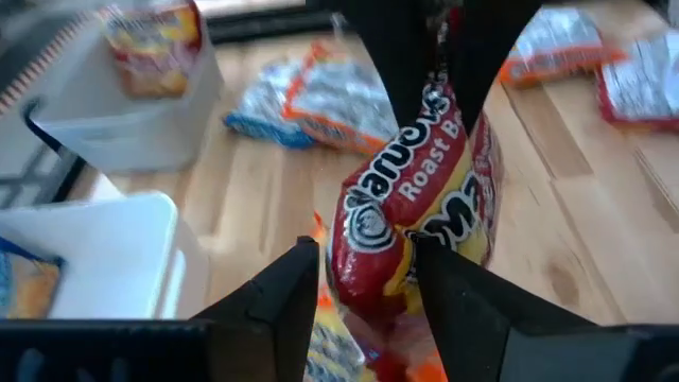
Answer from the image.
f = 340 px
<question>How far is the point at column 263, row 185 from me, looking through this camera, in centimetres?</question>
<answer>35.7 centimetres</answer>
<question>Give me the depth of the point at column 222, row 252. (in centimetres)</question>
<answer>31.6 centimetres</answer>
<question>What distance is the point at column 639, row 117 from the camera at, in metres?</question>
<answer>0.317 metres</answer>
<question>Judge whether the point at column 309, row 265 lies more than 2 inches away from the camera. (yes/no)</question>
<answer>yes</answer>
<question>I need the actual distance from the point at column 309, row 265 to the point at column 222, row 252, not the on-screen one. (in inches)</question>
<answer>10.1 inches</answer>
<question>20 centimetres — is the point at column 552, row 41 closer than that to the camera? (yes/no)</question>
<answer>no</answer>
